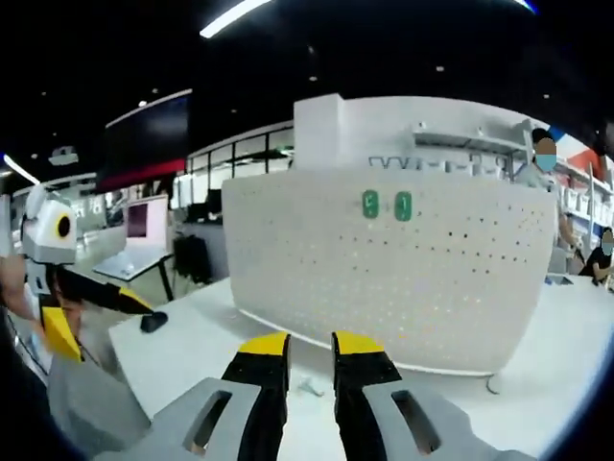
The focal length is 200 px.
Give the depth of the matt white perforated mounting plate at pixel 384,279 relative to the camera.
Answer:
319 mm
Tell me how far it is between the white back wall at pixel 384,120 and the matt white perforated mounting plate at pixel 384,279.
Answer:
2815 mm
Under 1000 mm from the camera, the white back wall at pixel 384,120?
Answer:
No
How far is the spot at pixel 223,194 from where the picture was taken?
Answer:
478 mm
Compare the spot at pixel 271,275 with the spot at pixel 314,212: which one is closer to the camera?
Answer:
The spot at pixel 314,212
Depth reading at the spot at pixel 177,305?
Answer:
532 mm
